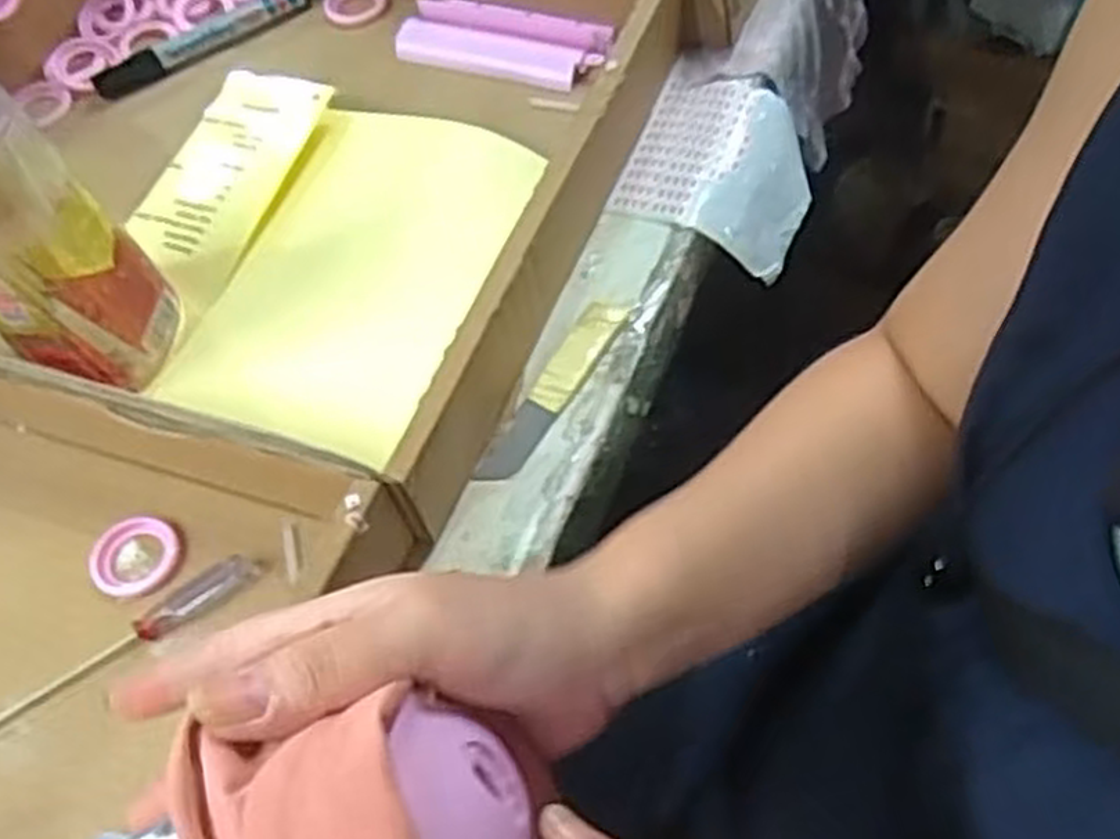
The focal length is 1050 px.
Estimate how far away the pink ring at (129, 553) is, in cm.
45.7
